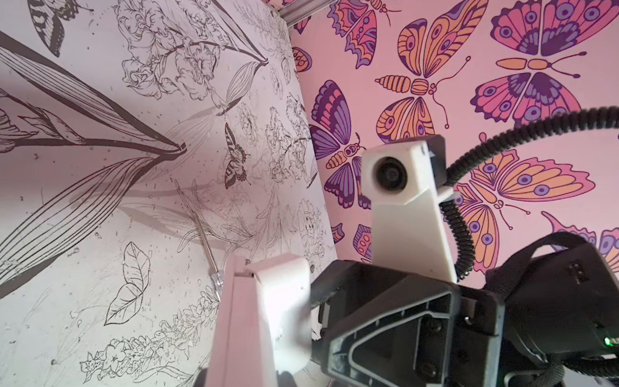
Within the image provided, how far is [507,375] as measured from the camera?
25.1 cm

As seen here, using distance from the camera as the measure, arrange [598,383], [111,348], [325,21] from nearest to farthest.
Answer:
[111,348] < [598,383] < [325,21]

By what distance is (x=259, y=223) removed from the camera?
45.6cm

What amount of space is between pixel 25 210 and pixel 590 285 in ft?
1.152

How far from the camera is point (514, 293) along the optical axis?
23.5cm

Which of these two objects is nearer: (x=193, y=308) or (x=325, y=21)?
(x=193, y=308)

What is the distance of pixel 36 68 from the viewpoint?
0.196 m

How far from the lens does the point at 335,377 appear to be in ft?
0.442

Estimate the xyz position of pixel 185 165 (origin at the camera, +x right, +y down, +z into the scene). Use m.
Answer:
(-0.140, -0.029, 0.328)

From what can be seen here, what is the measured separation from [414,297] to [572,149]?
2.180 ft

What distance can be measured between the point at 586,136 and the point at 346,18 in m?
0.500

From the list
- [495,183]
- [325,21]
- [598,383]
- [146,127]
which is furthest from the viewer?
[325,21]

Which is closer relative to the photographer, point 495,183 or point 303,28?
point 495,183

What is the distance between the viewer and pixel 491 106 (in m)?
0.705

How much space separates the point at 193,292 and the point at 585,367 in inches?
11.84

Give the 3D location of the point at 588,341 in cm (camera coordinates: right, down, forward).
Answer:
(15.7, 8.1, 21.2)

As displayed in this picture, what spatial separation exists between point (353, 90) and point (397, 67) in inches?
3.88

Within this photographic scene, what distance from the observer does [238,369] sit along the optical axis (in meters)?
0.067

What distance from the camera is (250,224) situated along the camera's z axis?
43.1 centimetres

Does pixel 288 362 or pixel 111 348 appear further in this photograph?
pixel 111 348

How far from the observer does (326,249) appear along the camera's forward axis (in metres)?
0.712

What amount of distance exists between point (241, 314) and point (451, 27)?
76.6 cm

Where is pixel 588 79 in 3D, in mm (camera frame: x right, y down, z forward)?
(464, -179, 659)
